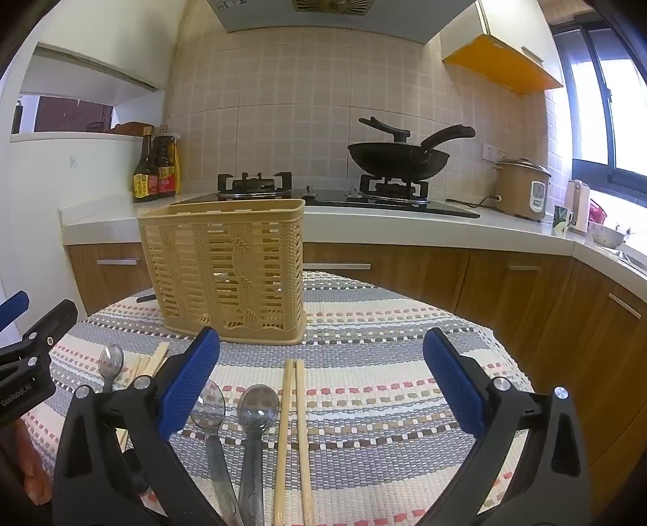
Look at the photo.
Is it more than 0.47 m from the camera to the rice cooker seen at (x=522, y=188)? yes
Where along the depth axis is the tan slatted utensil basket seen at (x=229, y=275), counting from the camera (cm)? 23.2 cm
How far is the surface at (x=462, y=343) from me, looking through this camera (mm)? 255 mm
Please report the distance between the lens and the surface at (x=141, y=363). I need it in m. 0.207 m
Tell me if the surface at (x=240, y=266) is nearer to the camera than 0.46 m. yes
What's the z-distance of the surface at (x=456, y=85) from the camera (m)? 0.812 m
